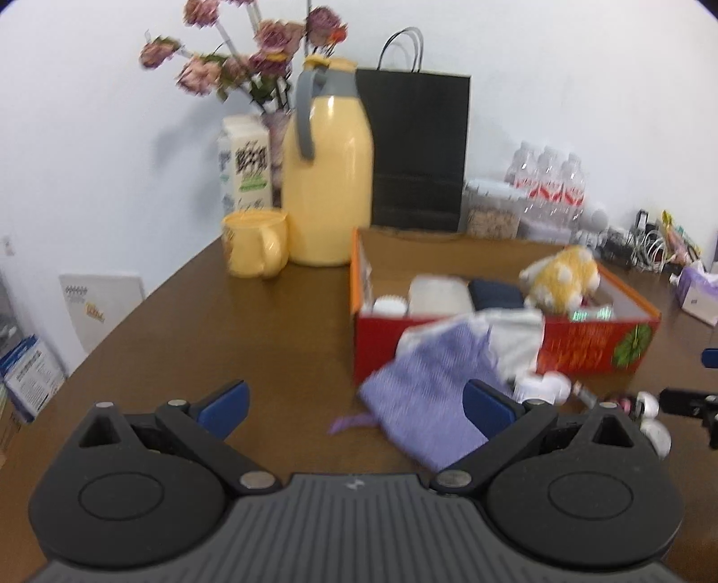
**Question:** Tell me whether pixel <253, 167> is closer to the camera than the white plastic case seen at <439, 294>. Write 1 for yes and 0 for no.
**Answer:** 0

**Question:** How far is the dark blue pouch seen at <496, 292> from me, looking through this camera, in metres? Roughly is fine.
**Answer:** 0.36 m.

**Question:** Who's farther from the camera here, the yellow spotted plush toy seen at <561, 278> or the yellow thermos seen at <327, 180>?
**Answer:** The yellow thermos.

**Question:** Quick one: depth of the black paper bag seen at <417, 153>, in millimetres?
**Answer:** 548 mm.

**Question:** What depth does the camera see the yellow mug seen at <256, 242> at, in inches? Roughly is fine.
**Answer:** 17 in.

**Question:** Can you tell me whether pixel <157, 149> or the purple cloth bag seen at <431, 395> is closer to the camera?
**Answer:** The purple cloth bag seen at <431, 395>.

